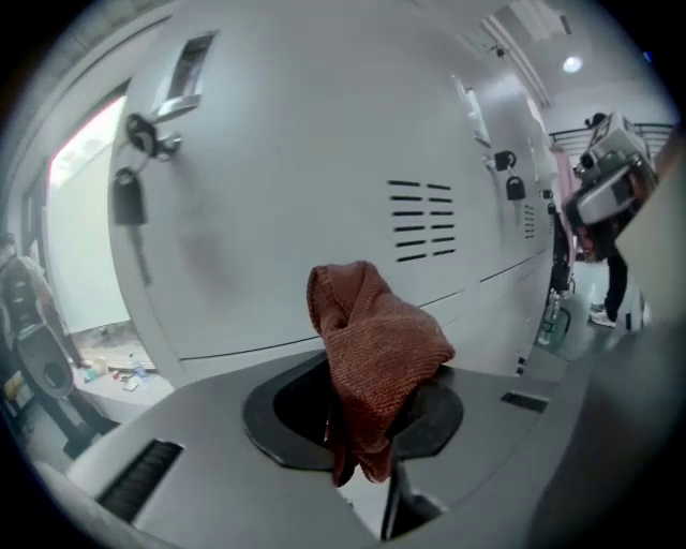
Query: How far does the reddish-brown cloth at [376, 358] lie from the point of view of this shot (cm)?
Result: Roughly 6.4 cm.
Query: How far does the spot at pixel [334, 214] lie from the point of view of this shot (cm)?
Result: Roughly 9.6 cm.
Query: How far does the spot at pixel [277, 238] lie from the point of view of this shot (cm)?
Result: Roughly 8.9 cm.
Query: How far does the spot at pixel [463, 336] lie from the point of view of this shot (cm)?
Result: Roughly 17.2 cm.
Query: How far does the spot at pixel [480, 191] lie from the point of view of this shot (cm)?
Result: Roughly 13.1 cm.
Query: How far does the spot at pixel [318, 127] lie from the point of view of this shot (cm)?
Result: Roughly 8.1 cm.
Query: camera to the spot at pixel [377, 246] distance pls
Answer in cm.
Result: It's about 10.9 cm away.
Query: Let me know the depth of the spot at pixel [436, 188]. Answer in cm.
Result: Approximately 11.4 cm.
